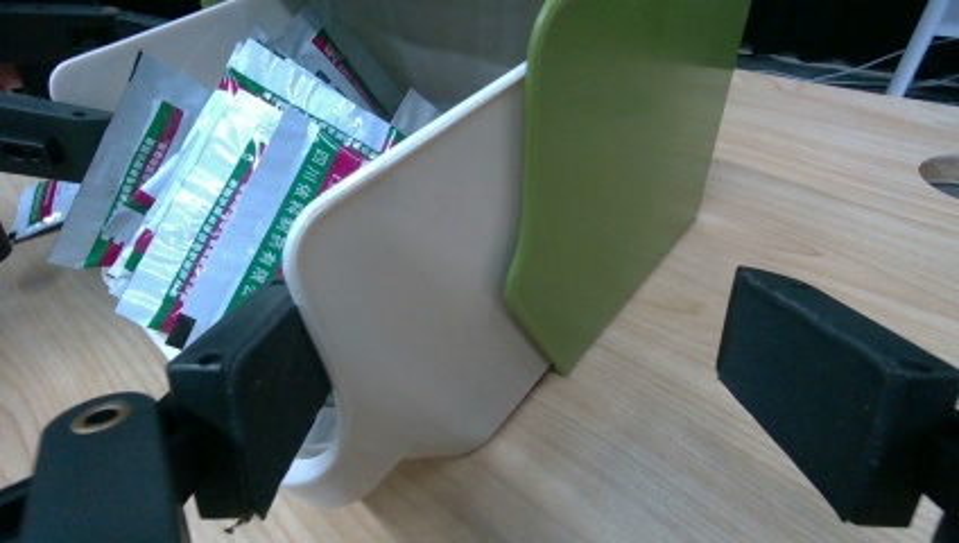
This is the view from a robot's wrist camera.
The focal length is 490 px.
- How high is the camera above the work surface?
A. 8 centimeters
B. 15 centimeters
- B. 15 centimeters
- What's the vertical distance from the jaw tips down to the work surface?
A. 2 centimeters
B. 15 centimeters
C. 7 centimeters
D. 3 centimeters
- C. 7 centimeters
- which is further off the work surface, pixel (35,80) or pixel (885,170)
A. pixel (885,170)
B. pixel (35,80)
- B. pixel (35,80)
